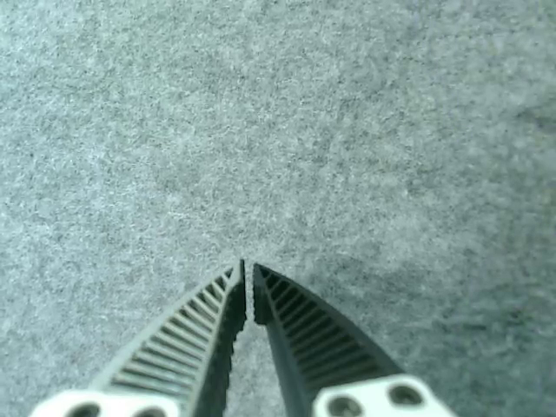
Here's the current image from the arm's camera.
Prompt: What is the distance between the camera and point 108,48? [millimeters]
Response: I'd say 211 millimeters.

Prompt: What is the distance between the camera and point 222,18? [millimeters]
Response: I'd say 201 millimeters.

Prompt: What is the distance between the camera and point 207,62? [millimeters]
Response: I'd say 196 millimeters.

